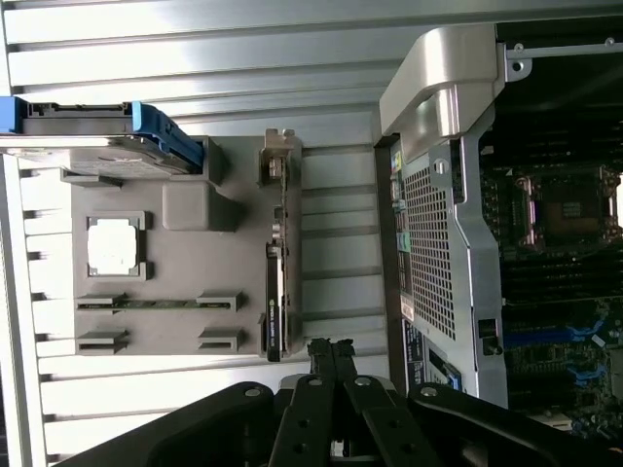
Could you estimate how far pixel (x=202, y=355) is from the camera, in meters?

0.371

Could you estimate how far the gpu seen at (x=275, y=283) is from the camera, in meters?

0.289

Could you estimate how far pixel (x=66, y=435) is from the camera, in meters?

0.374

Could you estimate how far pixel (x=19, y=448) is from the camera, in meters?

0.372

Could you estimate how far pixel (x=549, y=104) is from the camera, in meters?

0.338

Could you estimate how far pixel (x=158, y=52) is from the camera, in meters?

0.365

